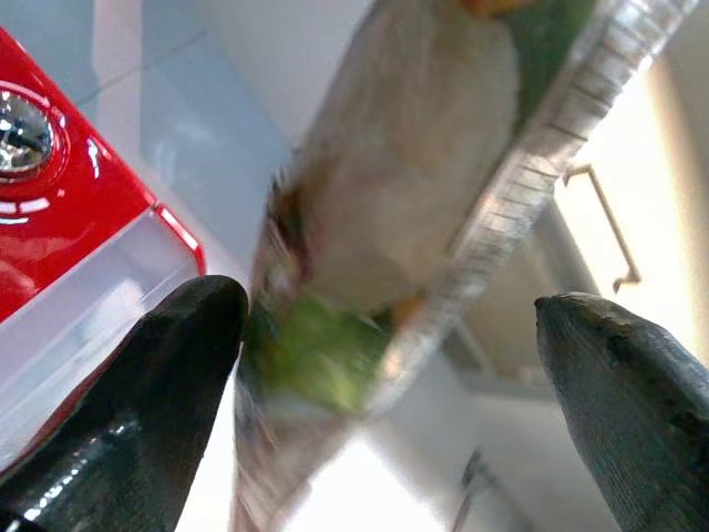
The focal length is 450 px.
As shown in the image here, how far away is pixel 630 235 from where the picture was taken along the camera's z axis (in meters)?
0.558

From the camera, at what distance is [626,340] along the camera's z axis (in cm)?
7.1

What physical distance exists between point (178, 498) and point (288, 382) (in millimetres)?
25

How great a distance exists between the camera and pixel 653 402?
63mm

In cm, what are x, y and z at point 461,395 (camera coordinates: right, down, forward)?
(19.7, 24.8, 82.5)

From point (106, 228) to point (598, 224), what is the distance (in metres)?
0.524

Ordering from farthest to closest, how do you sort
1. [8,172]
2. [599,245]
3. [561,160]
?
[599,245]
[8,172]
[561,160]

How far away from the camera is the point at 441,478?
0.772 meters

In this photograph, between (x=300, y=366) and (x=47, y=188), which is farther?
(x=47, y=188)

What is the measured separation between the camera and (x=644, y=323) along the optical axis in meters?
0.074

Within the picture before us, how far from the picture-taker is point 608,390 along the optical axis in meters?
0.072

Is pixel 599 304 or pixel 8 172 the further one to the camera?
pixel 8 172

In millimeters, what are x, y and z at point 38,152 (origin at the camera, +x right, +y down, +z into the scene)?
(-191, -65, 266)

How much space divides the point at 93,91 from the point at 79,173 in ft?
1.232

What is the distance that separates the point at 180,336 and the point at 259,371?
0.021 metres

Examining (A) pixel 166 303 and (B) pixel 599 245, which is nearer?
(A) pixel 166 303

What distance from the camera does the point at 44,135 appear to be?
0.887 ft

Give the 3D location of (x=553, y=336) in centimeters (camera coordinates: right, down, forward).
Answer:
(4.1, 1.6, 9.2)

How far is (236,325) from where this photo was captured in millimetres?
87

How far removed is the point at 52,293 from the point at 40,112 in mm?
112

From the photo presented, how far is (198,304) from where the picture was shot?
0.076 metres

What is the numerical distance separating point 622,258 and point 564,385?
0.572m

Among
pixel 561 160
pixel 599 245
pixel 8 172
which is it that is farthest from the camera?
pixel 599 245
